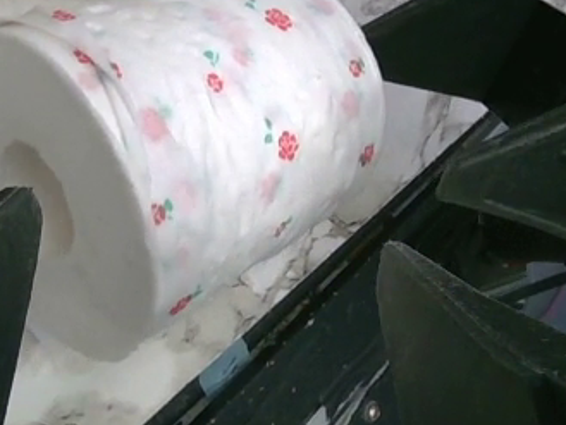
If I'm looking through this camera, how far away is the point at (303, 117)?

About 21.0 centimetres.

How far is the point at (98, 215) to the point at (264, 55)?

About 6.8 centimetres.

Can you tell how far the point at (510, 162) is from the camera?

About 19.4 centimetres.

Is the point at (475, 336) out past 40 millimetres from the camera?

Yes.

